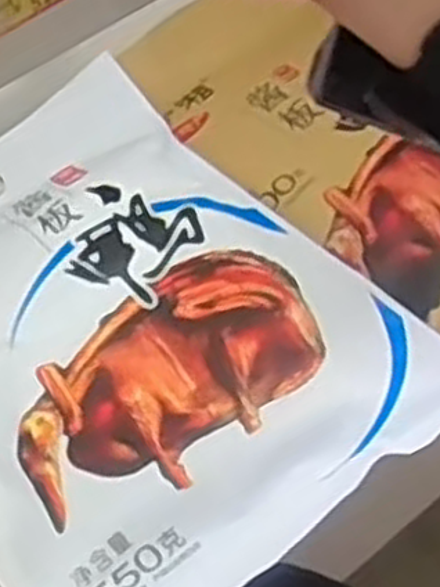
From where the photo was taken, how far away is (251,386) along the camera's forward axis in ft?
1.998

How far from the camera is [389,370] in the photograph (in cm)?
61.8

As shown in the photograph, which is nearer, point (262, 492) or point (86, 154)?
point (262, 492)

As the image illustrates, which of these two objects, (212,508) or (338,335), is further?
(338,335)

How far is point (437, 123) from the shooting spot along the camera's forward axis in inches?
13.81

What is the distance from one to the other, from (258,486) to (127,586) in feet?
0.320

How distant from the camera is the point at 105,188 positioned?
2.411 ft

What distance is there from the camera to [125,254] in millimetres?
694

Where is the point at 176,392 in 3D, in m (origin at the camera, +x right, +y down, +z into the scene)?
(-0.028, 0.064, 0.618)

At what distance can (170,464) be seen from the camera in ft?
1.913

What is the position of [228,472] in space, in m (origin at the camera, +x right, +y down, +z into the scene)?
(0.005, 0.109, 0.582)

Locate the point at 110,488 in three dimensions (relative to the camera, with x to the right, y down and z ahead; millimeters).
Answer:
(-67, 118, 582)

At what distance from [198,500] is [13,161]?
0.330 metres

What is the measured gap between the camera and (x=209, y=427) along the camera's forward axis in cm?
59.7

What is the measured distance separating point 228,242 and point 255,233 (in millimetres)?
20

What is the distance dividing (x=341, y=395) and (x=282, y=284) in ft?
0.326

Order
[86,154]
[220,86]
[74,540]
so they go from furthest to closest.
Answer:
[220,86], [86,154], [74,540]

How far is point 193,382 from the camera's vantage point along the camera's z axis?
621 mm

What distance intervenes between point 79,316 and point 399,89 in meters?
0.373

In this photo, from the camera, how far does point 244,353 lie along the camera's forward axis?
0.624 metres

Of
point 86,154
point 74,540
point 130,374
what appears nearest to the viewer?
point 74,540

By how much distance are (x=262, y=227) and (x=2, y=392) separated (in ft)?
0.708
